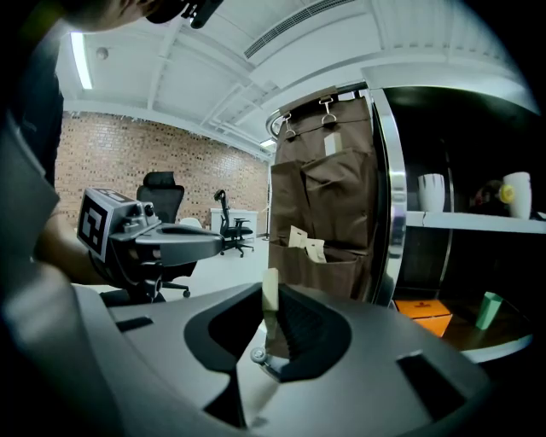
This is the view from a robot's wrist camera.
Query: Identify the one closer to the camera: the packet at x=270, y=300 or pixel x=187, y=178.
(A) the packet at x=270, y=300
(B) pixel x=187, y=178
Result: A
Query: I'd like to know which is nearer the camera: pixel x=333, y=273 or pixel x=159, y=205.
(A) pixel x=333, y=273
(B) pixel x=159, y=205
Result: A
Query: please estimate depth for pixel x=219, y=207
(A) 126.8 inches
(B) 61.1 inches
Result: A
